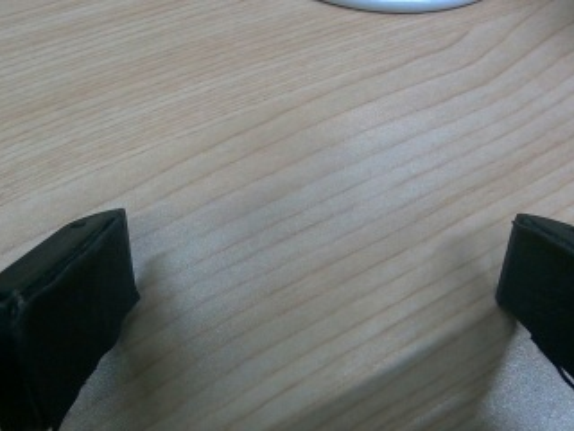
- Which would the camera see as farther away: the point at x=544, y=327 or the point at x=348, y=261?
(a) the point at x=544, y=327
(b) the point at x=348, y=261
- b
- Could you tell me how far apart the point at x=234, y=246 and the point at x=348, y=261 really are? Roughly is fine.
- 0.03 meters
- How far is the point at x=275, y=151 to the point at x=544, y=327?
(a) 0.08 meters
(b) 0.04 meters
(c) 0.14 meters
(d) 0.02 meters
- a
